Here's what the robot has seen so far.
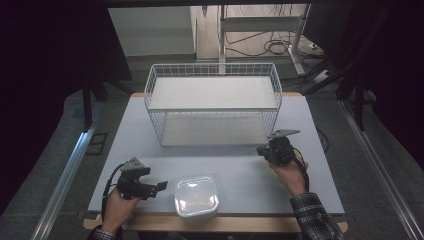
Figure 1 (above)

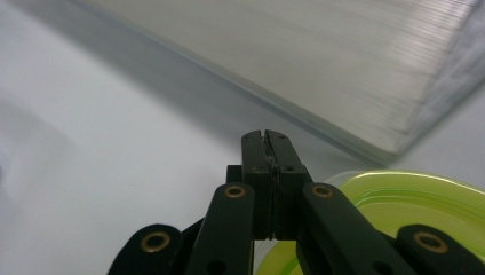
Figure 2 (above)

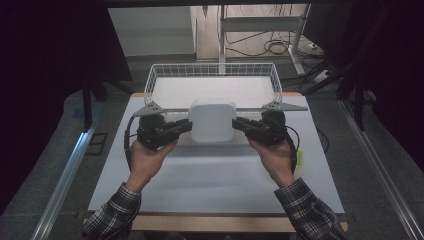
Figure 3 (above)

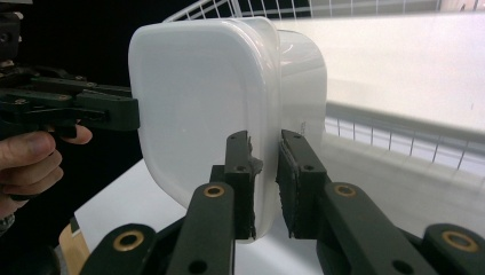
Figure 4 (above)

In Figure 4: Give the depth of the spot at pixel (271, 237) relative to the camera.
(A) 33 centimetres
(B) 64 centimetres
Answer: A
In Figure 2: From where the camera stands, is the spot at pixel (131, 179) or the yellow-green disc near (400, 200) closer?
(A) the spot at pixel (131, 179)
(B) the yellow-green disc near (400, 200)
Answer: B
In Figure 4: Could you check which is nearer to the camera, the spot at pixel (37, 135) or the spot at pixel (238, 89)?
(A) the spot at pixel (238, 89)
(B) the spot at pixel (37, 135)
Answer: A
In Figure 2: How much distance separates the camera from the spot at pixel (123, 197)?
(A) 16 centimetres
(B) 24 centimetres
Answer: A
